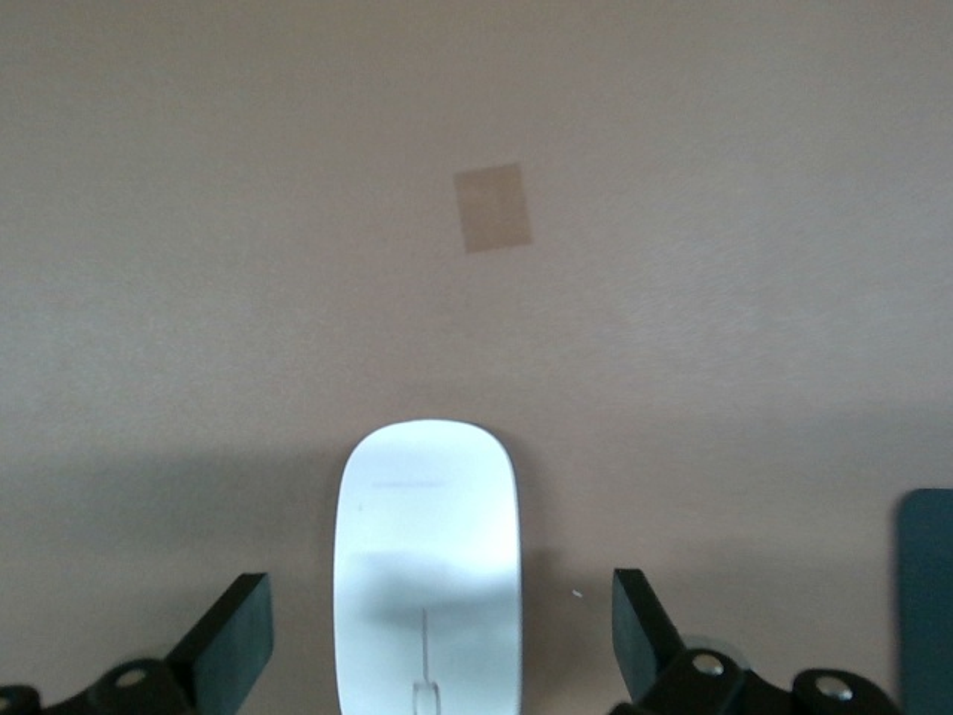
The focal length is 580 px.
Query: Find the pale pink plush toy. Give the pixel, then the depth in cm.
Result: Not in the image.
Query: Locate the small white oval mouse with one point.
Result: (429, 560)
